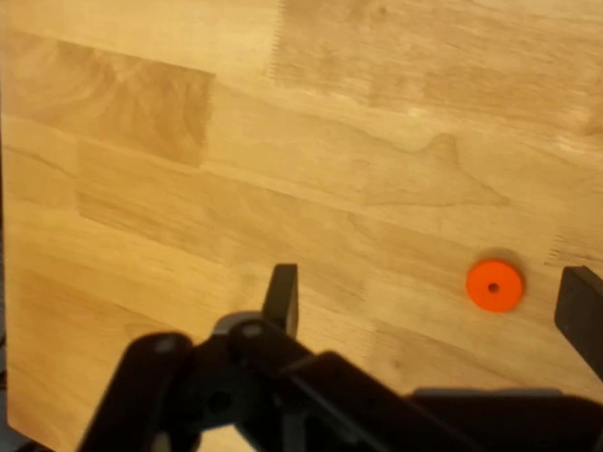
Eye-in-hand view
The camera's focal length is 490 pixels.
Query: Depth reading at point [594, 28]?
Result: 10.5 inches
Query: Give the 3D distance separating point [594, 28] and point [499, 426].
Result: 10.6 inches
Query: I'm trying to figure out if point [588, 186] or point [252, 299] is closer to the camera. Which?
Result: point [588, 186]
